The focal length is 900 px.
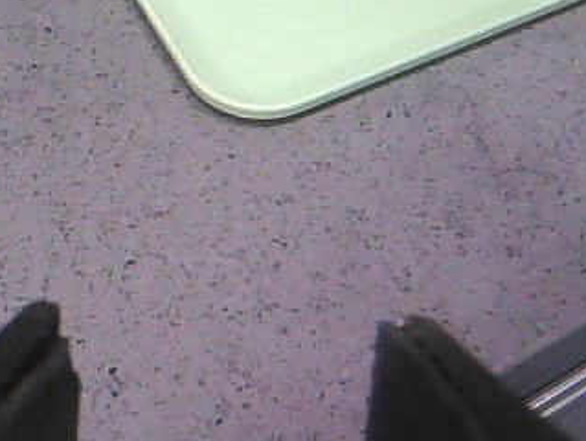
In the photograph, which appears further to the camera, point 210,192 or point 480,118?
point 480,118

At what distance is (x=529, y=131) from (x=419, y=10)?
0.076m

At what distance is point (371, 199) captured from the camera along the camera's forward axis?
356 millimetres

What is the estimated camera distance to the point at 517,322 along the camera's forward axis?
335mm

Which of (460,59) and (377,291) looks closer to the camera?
(377,291)

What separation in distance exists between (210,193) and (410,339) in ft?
0.803

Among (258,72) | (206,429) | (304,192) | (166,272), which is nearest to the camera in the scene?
(206,429)

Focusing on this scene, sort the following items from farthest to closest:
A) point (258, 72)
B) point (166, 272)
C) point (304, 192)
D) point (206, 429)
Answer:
point (258, 72) > point (304, 192) > point (166, 272) > point (206, 429)

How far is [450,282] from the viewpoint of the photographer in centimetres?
34.1

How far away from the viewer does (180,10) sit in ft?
1.296

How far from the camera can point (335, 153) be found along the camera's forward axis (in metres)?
0.366

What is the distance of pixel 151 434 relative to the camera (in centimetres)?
30.0

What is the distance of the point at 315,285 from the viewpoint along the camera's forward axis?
334mm

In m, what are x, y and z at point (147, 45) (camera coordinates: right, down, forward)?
(-0.063, -0.076, 0.385)

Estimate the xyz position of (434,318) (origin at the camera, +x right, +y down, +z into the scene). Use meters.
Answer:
(0.051, 0.035, 0.332)

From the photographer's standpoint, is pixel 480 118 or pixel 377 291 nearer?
pixel 377 291

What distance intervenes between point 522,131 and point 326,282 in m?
0.113

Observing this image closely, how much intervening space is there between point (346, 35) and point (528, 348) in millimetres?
155

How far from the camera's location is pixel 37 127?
0.357 metres

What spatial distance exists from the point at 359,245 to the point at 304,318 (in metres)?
0.038

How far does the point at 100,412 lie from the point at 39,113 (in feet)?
0.423

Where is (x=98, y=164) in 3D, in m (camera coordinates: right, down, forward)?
(-0.077, -0.022, 0.352)

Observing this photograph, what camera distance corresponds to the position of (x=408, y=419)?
0.360 feet
